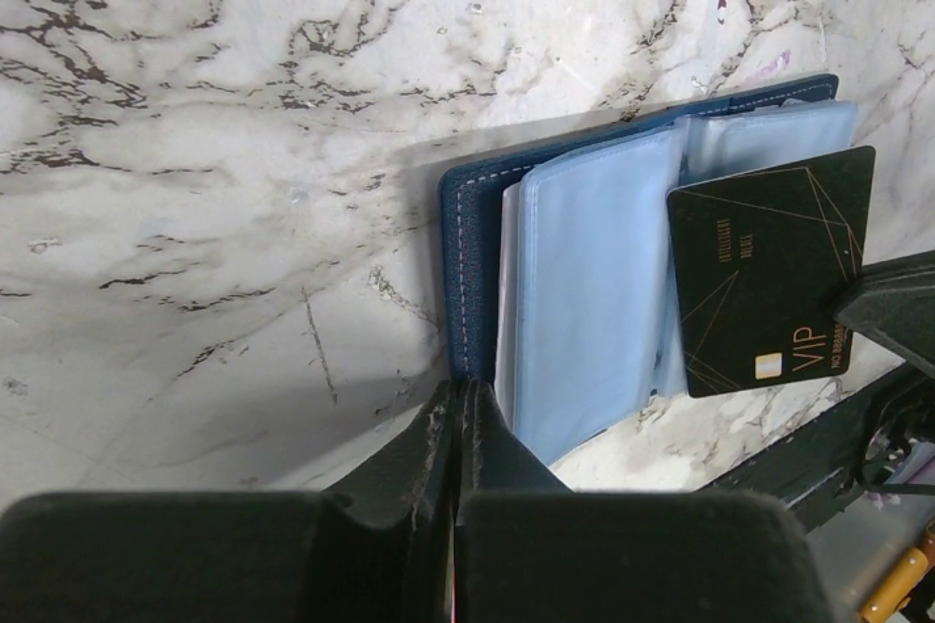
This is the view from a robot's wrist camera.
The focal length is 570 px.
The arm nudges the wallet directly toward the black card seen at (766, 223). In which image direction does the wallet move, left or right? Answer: Right
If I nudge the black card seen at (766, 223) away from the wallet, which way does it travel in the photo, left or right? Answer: Right
